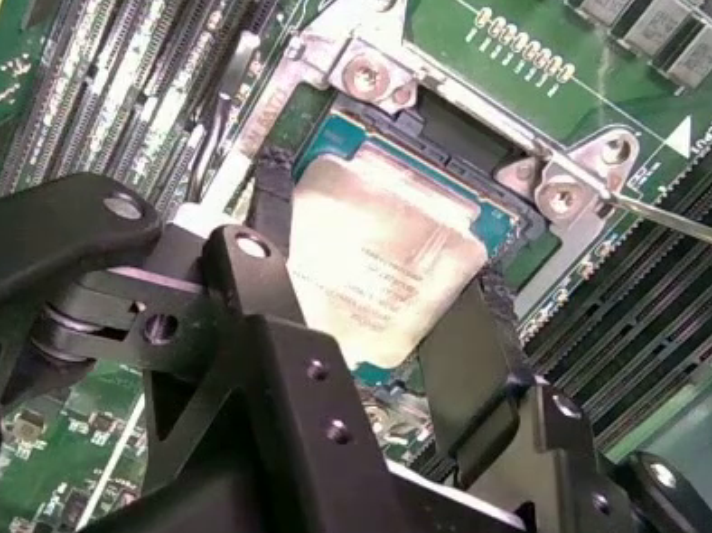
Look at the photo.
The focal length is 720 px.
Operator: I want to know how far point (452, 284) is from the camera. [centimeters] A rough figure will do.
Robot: 15
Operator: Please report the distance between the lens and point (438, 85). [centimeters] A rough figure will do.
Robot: 14
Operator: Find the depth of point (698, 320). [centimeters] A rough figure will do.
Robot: 17
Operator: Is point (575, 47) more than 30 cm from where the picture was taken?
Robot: no
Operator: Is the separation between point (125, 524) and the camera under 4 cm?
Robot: no
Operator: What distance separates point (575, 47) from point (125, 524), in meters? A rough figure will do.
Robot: 0.12
